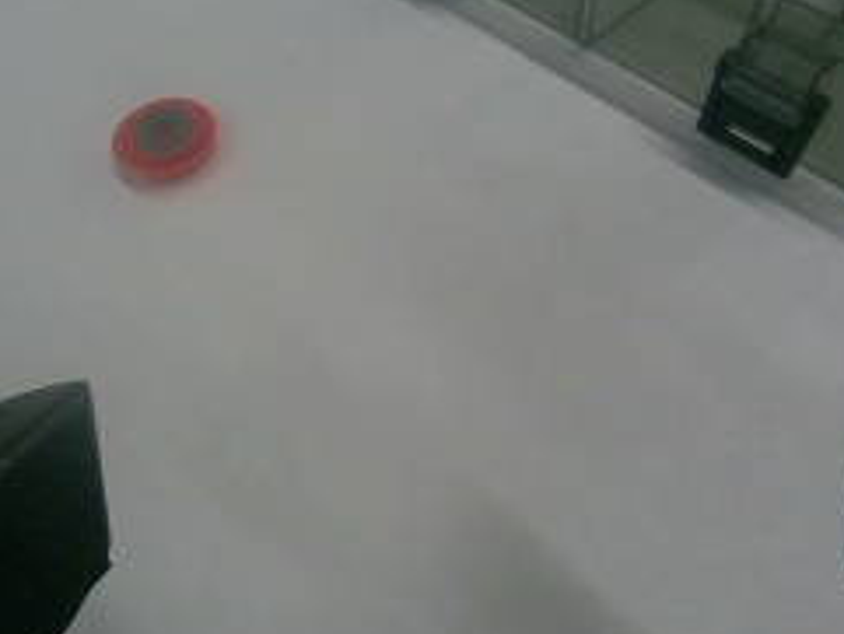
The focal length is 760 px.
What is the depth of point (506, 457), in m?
0.167
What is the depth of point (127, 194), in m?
0.211
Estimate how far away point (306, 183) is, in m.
0.209
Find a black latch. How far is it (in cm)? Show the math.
Position in the image: (761, 117)
Opposite edges: (712, 91), (809, 139)
Size in pixels = √((809 − 712)² + (139 − 91)²) = 108 px
Real size ≈ 2.6 cm
Depth = focal length × real size / size in pixels = 760 × 2.6 / 108 = 18.3 cm
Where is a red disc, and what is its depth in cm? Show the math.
Position in the image: (169, 131)
Opposite edges: (113, 138), (211, 138)
Size in pixels = 211 − 113 = 98 px
Real size ≈ 2.8 cm
Depth = focal length × real size / size in pixels = 760 × 2.8 / 98 = 21.7 cm
